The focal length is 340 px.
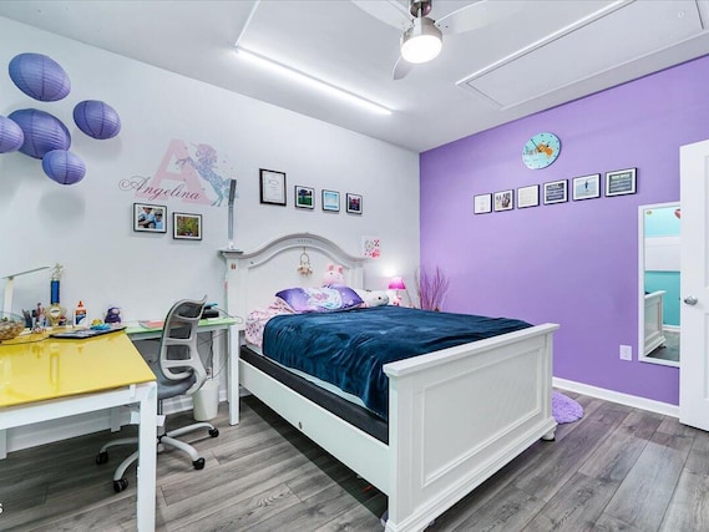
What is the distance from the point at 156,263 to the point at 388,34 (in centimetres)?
249

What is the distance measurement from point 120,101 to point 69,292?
1504 millimetres

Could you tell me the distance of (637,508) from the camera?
1.66m

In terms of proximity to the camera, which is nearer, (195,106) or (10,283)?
(10,283)

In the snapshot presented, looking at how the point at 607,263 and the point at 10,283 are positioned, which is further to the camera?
the point at 607,263

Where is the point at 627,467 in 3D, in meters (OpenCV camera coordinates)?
(1.63, 1.21, 2.00)

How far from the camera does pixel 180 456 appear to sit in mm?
2178

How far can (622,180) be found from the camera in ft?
9.87

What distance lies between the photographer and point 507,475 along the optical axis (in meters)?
1.94

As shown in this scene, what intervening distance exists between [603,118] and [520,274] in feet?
5.46

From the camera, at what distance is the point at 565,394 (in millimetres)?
3214

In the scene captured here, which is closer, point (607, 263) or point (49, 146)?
point (49, 146)

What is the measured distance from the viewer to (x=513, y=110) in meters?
3.50

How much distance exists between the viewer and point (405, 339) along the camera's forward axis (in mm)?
1830

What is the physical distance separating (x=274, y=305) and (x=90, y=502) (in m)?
1.69

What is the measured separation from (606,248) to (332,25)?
9.87ft

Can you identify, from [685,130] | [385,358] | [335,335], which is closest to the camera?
[385,358]

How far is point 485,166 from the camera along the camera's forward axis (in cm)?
406

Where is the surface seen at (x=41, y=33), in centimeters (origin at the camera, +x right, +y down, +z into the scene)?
(-218, -163, 238)

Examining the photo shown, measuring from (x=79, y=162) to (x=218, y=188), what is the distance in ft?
3.36

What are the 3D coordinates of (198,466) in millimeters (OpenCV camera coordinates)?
(-924, 1190, 2019)

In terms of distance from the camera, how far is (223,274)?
10.3 ft

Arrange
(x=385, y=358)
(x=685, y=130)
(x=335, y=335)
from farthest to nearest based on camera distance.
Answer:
1. (x=685, y=130)
2. (x=335, y=335)
3. (x=385, y=358)
